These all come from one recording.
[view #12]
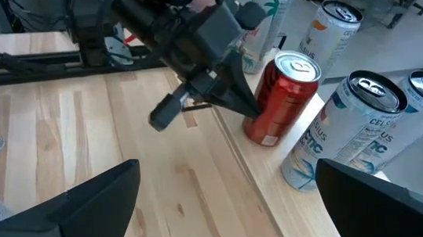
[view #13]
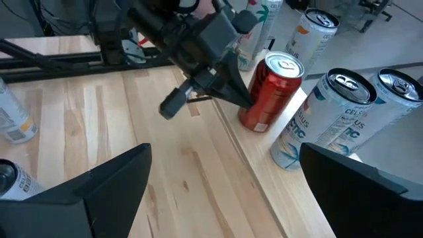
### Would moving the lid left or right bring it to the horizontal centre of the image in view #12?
left

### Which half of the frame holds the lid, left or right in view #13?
right

